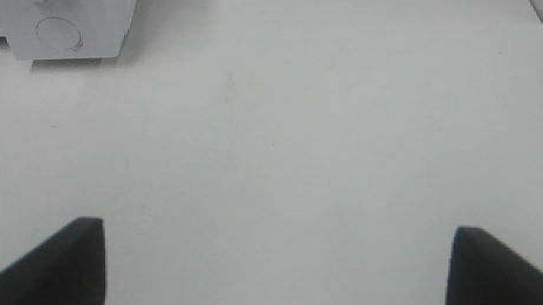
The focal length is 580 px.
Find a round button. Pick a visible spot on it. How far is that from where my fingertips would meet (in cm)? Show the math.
Where the fingertips would meet: pixel (284, 262), depth ≈ 12.0 cm
Round button: pixel (57, 33), depth ≈ 50.0 cm
Ahead = object depth − fingertip depth = 50.0 − 12.0 = 38.0 cm
Right of the fingertips ≈ -19.2 cm
Down from the fingertips ≈ -9.7 cm
Distance = √(ahead² + right² + down²) = √(38.0² + (-19.2)² + (-9.7)²) = 43.7 cm
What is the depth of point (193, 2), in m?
0.601
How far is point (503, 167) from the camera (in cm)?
44.5
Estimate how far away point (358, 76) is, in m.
0.520
